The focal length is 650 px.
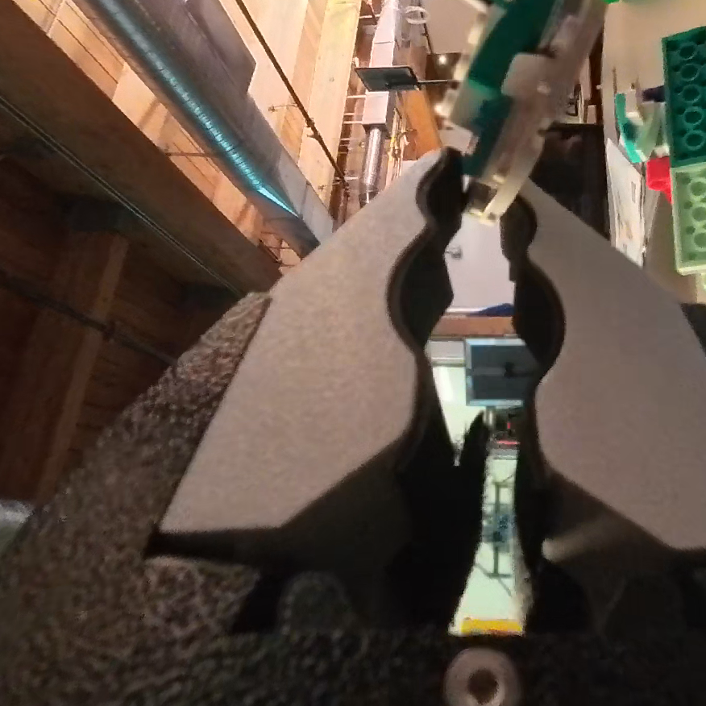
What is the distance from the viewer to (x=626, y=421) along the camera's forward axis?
74 millimetres

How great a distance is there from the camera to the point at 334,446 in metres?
0.08

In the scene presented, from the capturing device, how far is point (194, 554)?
71 millimetres

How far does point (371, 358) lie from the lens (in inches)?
3.43

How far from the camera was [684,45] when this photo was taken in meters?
0.18

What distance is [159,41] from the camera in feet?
9.89
